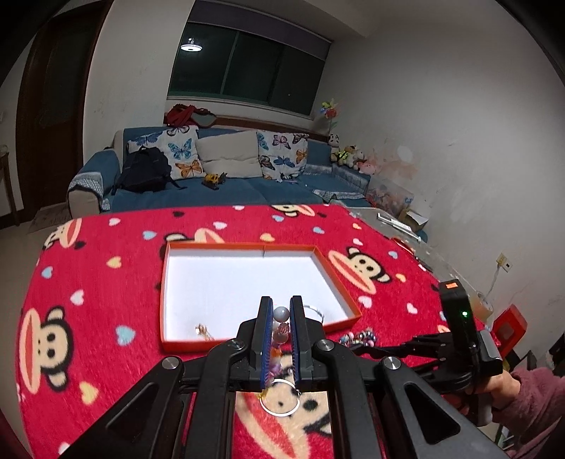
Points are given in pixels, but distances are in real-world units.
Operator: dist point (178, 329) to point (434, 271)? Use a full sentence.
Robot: The actual distance between point (178, 329) and point (434, 271) is close to 70.6 centimetres.
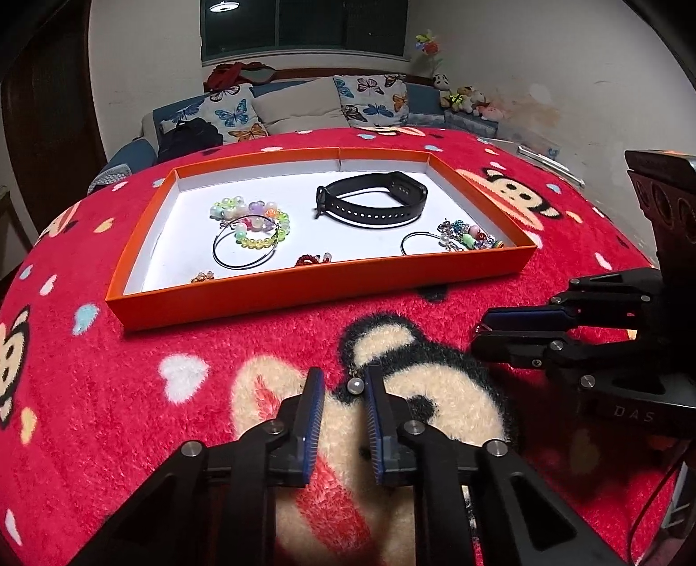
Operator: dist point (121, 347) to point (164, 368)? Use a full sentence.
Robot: The actual distance between point (121, 347) and point (164, 368) is close to 4.2 centimetres.
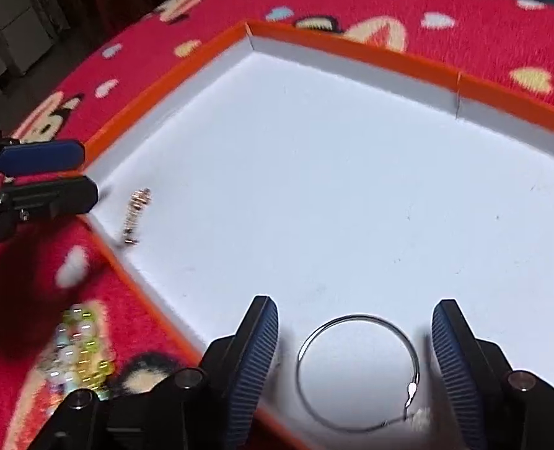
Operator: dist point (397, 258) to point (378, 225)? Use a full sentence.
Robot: The actual distance between point (397, 258) and point (378, 225) is close to 2.0 centimetres.
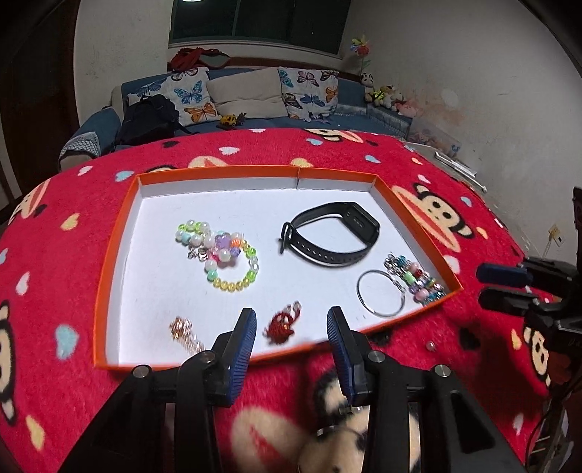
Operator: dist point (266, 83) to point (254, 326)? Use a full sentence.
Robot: The actual distance between point (266, 83) and point (254, 326) is close to 181.6 centimetres.
